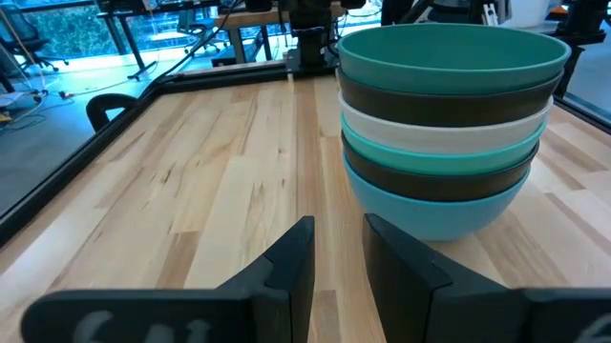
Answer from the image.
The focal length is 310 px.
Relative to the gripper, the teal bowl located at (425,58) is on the right.
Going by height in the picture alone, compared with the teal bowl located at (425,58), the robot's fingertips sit lower.
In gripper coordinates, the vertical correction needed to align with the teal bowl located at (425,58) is 6 cm up.
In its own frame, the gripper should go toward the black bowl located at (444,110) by 7 cm right and 3 cm up.
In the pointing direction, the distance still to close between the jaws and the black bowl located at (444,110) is 8 cm.
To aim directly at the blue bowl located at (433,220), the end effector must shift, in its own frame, down.
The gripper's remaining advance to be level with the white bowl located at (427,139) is 9 cm.
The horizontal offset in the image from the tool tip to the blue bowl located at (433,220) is 8 cm right.
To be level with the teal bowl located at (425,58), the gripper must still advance 20 cm.
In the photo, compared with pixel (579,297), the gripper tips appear higher.
